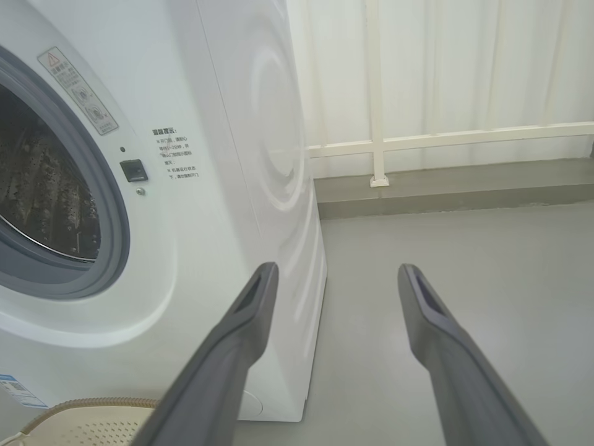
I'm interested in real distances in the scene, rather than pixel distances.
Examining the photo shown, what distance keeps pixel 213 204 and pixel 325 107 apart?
0.98 m

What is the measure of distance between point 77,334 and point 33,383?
205 mm

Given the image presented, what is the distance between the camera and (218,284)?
1.179ft

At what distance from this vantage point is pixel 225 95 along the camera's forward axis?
1.044 feet

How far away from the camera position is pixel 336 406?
1.722 ft

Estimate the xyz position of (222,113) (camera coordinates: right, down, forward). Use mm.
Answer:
(-71, -105, 311)

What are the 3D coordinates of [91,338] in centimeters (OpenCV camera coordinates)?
(-31.0, 17.5, 47.1)

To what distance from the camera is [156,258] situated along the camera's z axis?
1.252ft

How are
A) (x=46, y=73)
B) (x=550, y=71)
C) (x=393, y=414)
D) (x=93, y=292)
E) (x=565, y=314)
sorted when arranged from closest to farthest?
(x=46, y=73) → (x=93, y=292) → (x=393, y=414) → (x=565, y=314) → (x=550, y=71)

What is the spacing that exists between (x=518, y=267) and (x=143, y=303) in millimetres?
857

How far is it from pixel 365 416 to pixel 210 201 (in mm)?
452

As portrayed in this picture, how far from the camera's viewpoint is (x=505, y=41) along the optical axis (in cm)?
95.2

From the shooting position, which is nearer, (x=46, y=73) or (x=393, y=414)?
(x=46, y=73)

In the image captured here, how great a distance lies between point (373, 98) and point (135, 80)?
0.96 m

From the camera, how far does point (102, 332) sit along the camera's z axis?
46.9cm

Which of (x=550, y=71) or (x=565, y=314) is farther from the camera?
(x=550, y=71)

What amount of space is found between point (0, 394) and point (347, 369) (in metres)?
0.80

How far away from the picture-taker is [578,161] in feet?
3.60

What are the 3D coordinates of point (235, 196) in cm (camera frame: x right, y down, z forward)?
(-6.3, -2.7, 32.4)

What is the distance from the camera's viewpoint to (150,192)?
33.9 centimetres

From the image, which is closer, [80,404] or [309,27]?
[80,404]

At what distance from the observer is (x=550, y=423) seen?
0.41 m

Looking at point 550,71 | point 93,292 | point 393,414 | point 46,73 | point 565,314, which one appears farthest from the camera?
point 550,71
